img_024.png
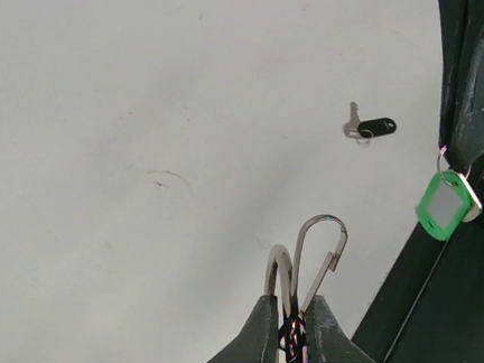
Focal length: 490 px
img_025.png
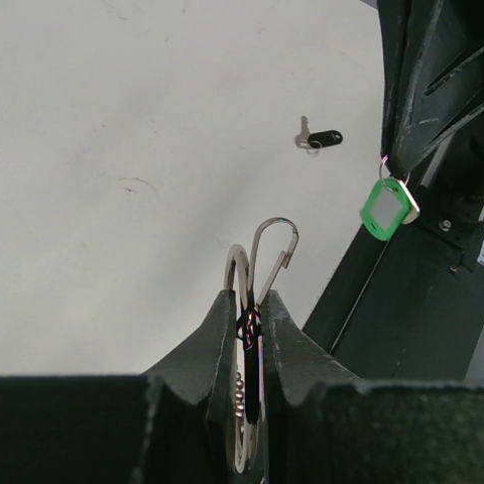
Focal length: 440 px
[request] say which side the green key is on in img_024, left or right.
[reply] right
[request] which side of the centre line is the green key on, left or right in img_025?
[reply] right
